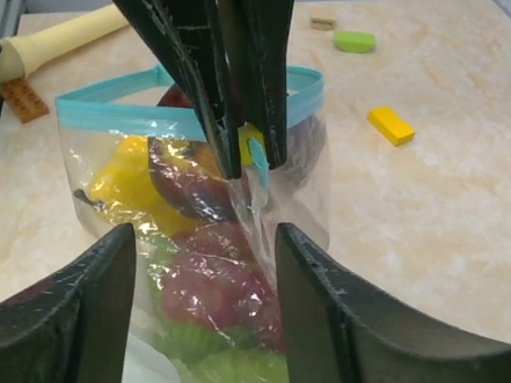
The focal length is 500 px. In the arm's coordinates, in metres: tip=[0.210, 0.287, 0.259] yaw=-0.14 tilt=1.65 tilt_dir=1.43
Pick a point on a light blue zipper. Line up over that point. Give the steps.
Light blue zipper: pixel (122, 117)
Where the gripper would land: below the picture
Gap right in the picture ≈ -0.033 m
Gap up in the picture ≈ 0.063 m
Picture right, in the arm's axes = (cos(yaw), sin(yaw)) = (cos(-0.14), sin(-0.14)) = (0.990, -0.140)
Picture up, in the arm's axes = (-sin(yaw), cos(yaw)) = (0.140, 0.990)
Move = gap right × picture right + gap up × picture up = -0.033 × (0.990, -0.140) + 0.063 × (0.140, 0.990) = (-0.024, 0.067) m
Goal = tip + move = (0.210, 0.287) + (-0.024, 0.067) = (0.186, 0.354) m
Distance to move = √((-0.024)² + 0.067²) = 0.071 m
Lined up before the move (within 0.02 m)? 0.071 ≥ 0.02, so no
